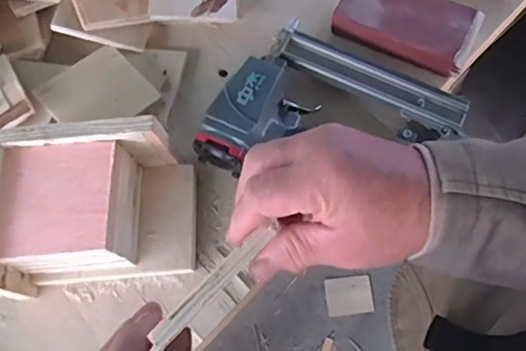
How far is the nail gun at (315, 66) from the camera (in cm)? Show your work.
Opposite edges: (194, 152), (468, 101)
Actual size ~ 27.1 cm
Apparent size = sqrt((468 - 194)**2 + (152 - 101)**2) = 279 px
Focal length ~ 520 px
Distance from the camera = focal length * actual size / apparent size = 520 * 27.1 / 279 = 50.5 cm
